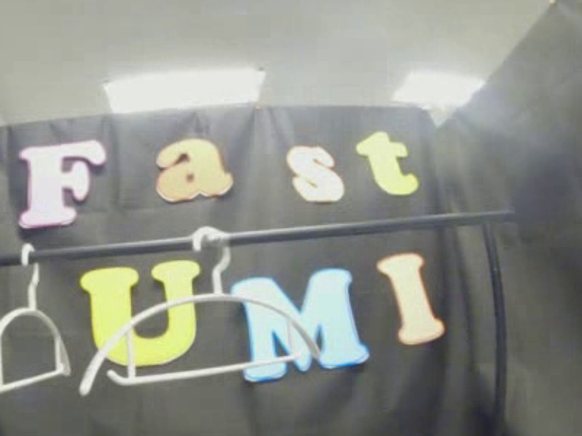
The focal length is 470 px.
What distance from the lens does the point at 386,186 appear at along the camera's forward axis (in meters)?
1.45

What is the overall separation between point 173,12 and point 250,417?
2.39 meters

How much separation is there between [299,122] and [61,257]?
1.11m

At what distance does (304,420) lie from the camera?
104.9 cm

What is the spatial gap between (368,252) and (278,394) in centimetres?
51.7

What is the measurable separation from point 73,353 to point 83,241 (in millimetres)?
382

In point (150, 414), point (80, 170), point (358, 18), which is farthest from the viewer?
point (358, 18)

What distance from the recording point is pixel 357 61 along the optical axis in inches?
117.22

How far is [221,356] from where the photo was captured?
45.03 inches

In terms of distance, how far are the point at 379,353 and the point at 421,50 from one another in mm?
2447

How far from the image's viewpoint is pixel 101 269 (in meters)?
1.20

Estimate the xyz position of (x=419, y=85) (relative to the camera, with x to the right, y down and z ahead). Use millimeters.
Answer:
(1028, -1069, 3216)

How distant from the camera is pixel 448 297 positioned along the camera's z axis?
1.33 meters

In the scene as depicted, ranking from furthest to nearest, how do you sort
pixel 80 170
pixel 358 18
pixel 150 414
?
pixel 358 18, pixel 80 170, pixel 150 414

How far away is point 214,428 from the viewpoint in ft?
3.25

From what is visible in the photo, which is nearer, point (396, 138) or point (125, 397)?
point (125, 397)

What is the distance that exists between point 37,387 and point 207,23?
2411 mm

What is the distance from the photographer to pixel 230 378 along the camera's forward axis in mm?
1059

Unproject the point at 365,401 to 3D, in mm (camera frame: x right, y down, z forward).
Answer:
(229, 505, 1109)

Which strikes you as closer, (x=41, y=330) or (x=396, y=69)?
(x=41, y=330)

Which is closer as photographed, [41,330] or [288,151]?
[41,330]

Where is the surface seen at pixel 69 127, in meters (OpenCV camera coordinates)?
(-0.732, -0.374, 1.439)

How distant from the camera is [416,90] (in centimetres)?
329.4
